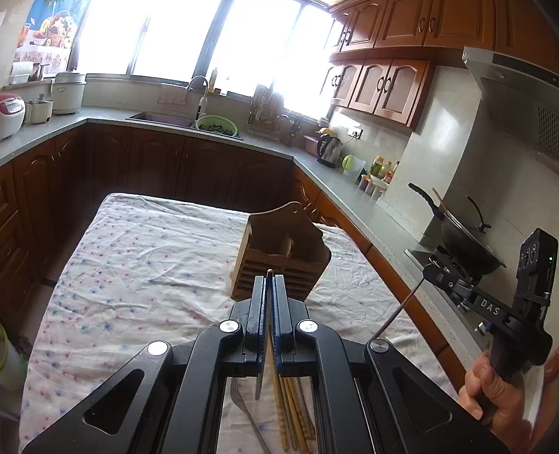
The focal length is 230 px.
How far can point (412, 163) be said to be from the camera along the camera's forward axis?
99.6 centimetres

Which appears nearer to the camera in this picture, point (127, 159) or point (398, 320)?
point (398, 320)

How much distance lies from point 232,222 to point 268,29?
2018 mm

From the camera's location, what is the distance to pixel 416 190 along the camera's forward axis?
0.785 m

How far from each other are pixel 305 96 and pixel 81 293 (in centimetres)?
227.7

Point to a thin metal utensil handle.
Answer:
(258, 388)

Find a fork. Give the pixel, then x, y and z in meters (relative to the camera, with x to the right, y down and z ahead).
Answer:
[246, 412], at (-0.040, 0.246, 0.232)

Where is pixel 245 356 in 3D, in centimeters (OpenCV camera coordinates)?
(-1.0, 4.2, 6.6)

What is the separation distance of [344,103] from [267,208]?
3.198 feet

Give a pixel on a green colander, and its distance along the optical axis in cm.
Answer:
[217, 121], 158.0 cm

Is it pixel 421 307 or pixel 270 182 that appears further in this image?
pixel 270 182

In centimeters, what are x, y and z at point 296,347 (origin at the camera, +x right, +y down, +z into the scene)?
(0.6, 4.1, 7.1)

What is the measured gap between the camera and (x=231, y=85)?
175.2 cm

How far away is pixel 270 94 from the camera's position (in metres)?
1.623

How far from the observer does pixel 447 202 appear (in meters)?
0.821

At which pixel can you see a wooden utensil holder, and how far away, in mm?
(283, 256), 371 mm

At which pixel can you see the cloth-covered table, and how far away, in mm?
(146,262), 390 mm

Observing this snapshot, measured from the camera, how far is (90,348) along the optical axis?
0.205 meters

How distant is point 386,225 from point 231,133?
3.968ft

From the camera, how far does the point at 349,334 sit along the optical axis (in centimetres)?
41.8

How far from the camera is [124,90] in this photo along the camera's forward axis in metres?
1.345

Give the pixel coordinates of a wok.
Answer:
[465, 240]

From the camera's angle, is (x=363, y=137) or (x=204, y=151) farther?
(x=363, y=137)
